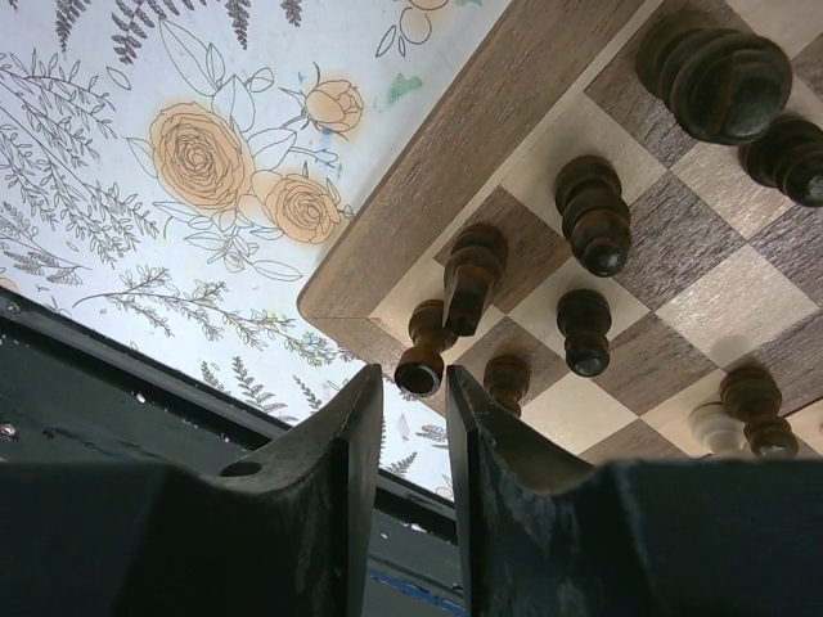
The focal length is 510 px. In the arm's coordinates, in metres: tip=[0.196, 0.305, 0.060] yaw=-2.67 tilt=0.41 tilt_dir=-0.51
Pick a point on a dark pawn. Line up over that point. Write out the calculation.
Dark pawn: pixel (584, 315)
Where the gripper would land: (410, 379)
Gap right in the image ≈ 0.047 m
Gap up in the image ≈ 0.019 m
Image right, in the arm's axes = (cos(yaw), sin(yaw)) = (cos(-2.67), sin(-2.67)) = (-0.891, -0.454)
Image up, in the arm's axes = (-sin(yaw), cos(yaw)) = (0.454, -0.891)
Move = gap right × image right + gap up × image up = 0.047 × (-0.891, -0.454) + 0.019 × (0.454, -0.891) = (-0.033, -0.038) m
Target = tip + move = (0.196, 0.305) + (-0.033, -0.038) = (0.163, 0.267) m
Distance to move = √((-0.033)² + (-0.038)²) = 0.050 m
Lined up to begin with (within 0.02 m)? 0.050 ≥ 0.02, so no
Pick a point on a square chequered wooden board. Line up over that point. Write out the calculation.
Square chequered wooden board: pixel (718, 289)
Where the gripper would land: (410, 379)
Gap right in the image ≈ 0.083 m
Gap up in the image ≈ 0.026 m
Image right, in the arm's axes = (cos(yaw), sin(yaw)) = (cos(-2.67), sin(-2.67)) = (-0.891, -0.454)
Image up, in the arm's axes = (-sin(yaw), cos(yaw)) = (0.454, -0.891)
Move = gap right × image right + gap up × image up = 0.083 × (-0.891, -0.454) + 0.026 × (0.454, -0.891) = (-0.062, -0.061) m
Target = tip + move = (0.196, 0.305) + (-0.062, -0.061) = (0.134, 0.244) m
Distance to move = √((-0.062)² + (-0.061)²) = 0.087 m
Lined up to begin with (within 0.02 m)? 0.087 ≥ 0.02, so no
